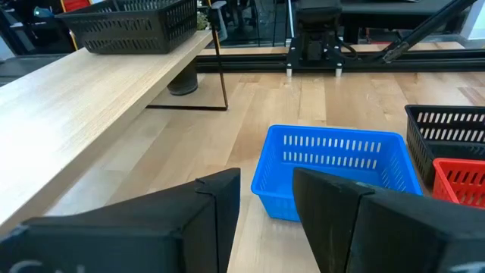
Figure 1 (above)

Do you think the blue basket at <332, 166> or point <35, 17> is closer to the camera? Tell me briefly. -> The blue basket at <332, 166> is in front.
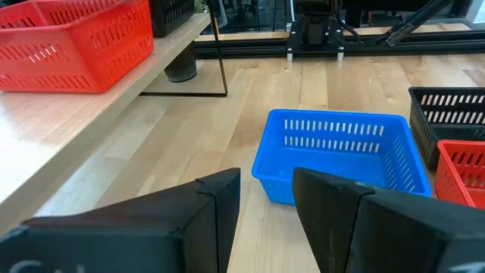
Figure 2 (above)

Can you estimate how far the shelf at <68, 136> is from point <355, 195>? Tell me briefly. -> ~18.1 centimetres
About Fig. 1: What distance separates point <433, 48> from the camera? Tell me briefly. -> Looks like 58.4 centimetres.
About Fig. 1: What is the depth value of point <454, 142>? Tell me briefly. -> Depth: 33.3 centimetres.
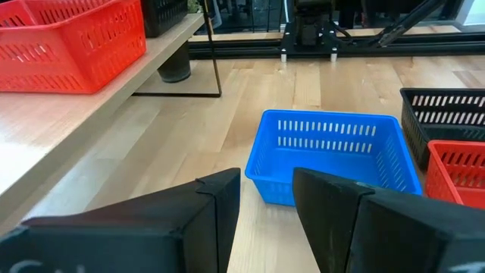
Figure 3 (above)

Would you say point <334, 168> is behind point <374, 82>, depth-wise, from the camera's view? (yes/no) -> no
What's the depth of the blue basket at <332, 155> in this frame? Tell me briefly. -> About 32.3 centimetres.
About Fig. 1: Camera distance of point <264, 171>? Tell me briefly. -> 28.0 centimetres.
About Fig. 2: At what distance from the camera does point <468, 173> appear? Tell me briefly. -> Close to 25.3 centimetres.
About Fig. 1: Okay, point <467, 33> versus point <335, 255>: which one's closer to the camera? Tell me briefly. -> Going with point <335, 255>.
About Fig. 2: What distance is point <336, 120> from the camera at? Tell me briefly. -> About 30.1 centimetres.
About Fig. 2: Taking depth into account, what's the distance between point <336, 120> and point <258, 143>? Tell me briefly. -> Best guess: 11.6 centimetres.
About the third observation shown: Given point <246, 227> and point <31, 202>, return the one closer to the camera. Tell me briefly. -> Point <246, 227> is closer to the camera.
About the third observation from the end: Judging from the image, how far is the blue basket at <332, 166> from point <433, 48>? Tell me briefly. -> Close to 49.5 centimetres.
